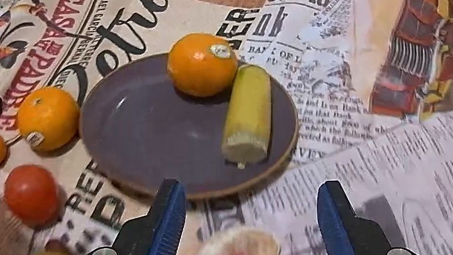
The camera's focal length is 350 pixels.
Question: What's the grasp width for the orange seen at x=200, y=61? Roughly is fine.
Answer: 7 centimetres

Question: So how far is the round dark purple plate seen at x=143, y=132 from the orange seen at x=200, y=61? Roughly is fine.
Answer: 8 centimetres

